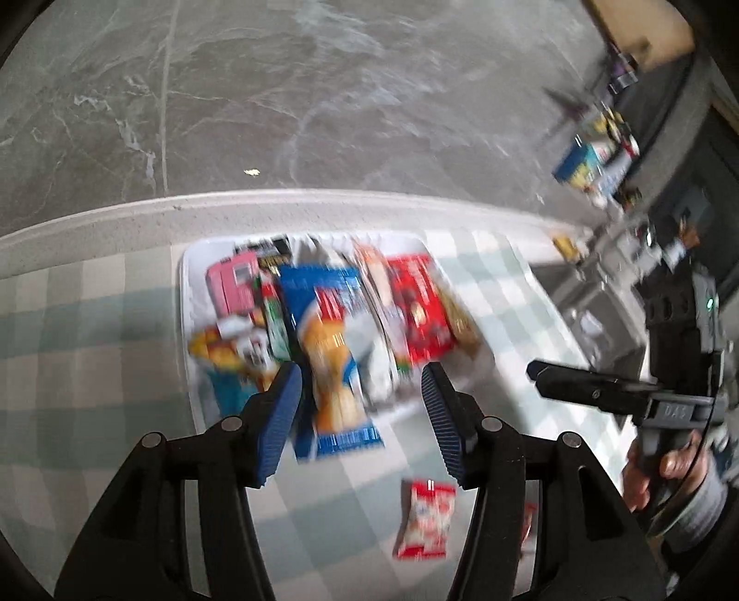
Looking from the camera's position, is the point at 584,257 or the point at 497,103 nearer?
the point at 497,103

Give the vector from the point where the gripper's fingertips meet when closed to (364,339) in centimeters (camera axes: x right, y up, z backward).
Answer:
(0.2, -0.1, -11.2)

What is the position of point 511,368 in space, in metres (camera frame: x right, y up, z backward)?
(0.213, -0.101, -0.359)

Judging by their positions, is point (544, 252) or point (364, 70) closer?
point (364, 70)

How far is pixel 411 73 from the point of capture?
0.771 ft

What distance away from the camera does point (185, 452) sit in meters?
0.060

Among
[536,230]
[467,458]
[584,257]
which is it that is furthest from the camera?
[584,257]

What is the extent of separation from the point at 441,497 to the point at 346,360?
16.2cm

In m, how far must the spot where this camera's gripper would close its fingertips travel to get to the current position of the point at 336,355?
0.071

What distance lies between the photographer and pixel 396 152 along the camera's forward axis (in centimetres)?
32.6

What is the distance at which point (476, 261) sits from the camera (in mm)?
483

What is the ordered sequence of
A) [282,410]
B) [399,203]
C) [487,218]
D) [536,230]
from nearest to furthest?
[282,410] < [399,203] < [487,218] < [536,230]

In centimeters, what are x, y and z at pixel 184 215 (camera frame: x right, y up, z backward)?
(-19.1, 8.8, -25.4)

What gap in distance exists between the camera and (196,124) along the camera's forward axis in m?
0.195

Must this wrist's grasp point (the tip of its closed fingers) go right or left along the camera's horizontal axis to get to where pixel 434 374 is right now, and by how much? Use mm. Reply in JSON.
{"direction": "right", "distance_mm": 29}

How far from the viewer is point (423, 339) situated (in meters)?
0.287

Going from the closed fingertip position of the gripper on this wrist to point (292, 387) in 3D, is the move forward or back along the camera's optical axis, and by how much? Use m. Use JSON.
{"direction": "back", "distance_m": 0.023}

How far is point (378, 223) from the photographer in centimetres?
39.9

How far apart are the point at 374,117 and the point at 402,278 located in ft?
0.606

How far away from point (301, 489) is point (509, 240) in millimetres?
583

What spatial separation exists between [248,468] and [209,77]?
10.87 inches

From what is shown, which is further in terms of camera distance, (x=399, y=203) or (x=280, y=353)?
(x=399, y=203)

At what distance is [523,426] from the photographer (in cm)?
30.4

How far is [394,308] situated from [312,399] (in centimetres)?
11.9

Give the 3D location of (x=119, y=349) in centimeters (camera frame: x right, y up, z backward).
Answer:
(-23.1, -5.0, -19.4)

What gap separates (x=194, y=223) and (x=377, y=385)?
9.99 inches

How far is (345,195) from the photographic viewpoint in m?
0.350
